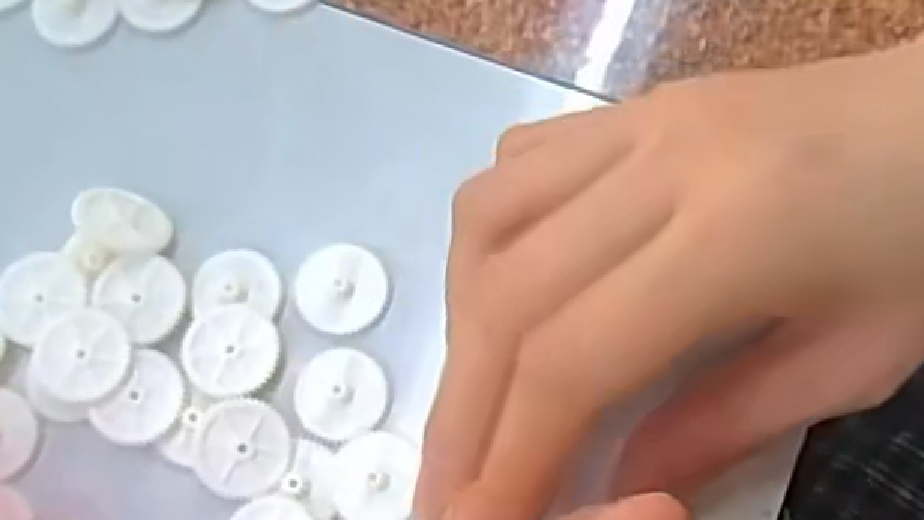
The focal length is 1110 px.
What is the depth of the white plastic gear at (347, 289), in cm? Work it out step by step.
Opposite edges: (293, 289), (390, 289)
True size ≈ 2.3 cm
Apparent size = 390 - 293 = 97 px
Depth = focal length · true size / apparent size = 1110 · 2.3 / 97 = 26.3 cm
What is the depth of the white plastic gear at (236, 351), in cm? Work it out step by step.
Opposite edges: (179, 351), (281, 351)
True size ≈ 2.3 cm
Apparent size = 281 - 179 = 102 px
Depth = focal length · true size / apparent size = 1110 · 2.3 / 102 = 25.0 cm
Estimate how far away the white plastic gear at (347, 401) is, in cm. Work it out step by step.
Opposite edges: (341, 346), (341, 443)
True size ≈ 2.2 cm
Apparent size = 443 - 346 = 97 px
Depth = focal length · true size / apparent size = 1110 · 2.2 / 97 = 25.2 cm
